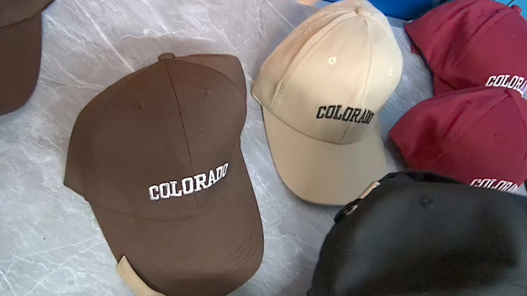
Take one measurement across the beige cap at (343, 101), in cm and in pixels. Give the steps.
Real span ≈ 16.6 cm
Endpoints: (265, 126), (396, 86)
Span in pixels = √((396 - 265)² + (126 - 86)²) = 137 px
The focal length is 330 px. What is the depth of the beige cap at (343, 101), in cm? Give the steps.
Distance from the camera = focal length × real span / span in pixels = 330 × 16.6 / 137 = 40.0 cm
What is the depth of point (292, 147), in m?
0.415
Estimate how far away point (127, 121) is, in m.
0.273
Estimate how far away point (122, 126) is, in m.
0.273
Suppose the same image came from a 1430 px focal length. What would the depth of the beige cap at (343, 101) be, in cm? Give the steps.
Distance from the camera = focal length × real span / span in pixels = 1430 × 16.6 / 137 = 173.3 cm
